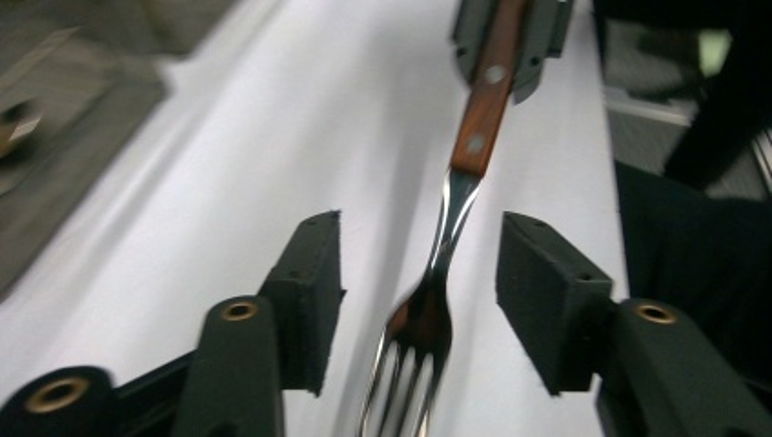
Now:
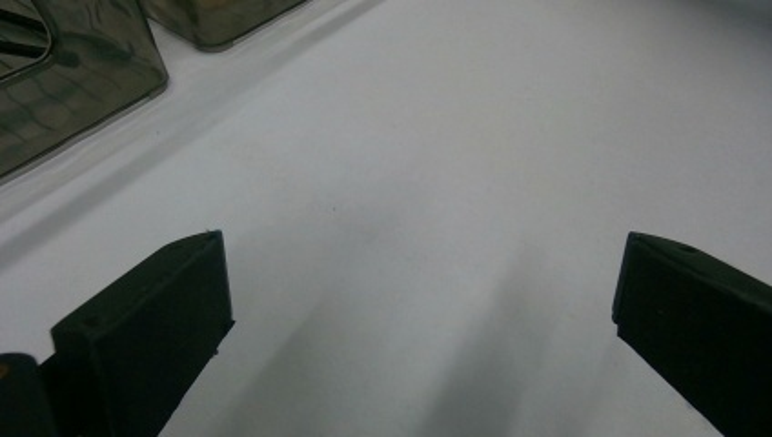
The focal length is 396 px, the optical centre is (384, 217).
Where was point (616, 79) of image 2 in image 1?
[434, 166]
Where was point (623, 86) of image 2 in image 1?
[442, 173]
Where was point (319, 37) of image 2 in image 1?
[118, 233]
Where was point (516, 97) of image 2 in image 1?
[341, 233]
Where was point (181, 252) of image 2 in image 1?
on the gripper
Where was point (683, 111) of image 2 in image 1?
[500, 183]
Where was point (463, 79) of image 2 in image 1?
[284, 231]
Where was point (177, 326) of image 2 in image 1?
on the gripper
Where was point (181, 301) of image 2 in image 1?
on the gripper
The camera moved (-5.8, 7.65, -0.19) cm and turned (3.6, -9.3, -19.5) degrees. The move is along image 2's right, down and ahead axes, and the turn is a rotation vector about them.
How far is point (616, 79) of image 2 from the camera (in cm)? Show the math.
Match in image 1: (434, 166)
Lens distortion: small
Corrected for the turn = (434, 166) rotated by (-3.6, 9.3, 19.5) degrees = (510, 221)
Shift in y = 221 - 79 = 142 px
Pixels from centre = 221 - 217 = 4 px
Depth = (focal length · move down - pixels from centre · move ahead) / shift = (396 · 7.65 - 4 · (-0.19)) / 142 = (3029.4 - (-0.76)) / 142 = 3030.16 / 142 = 21.3 cm
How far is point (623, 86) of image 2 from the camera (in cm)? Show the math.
Match in image 1: (442, 173)
Lens distortion: small
Corrected for the turn = (442, 173) rotated by (-3.6, 9.3, 19.5) degrees = (516, 230)
Shift in y = 230 - 86 = 144 px
Pixels from centre = 230 - 217 = 13 px
Depth = (focal length · move down - pixels from centre · move ahead) / shift = (396 · 7.65 - 13 · (-0.19)) / 144 = (3029.4 - (-2.47)) / 144 = 3031.87 / 144 = 21.1 cm
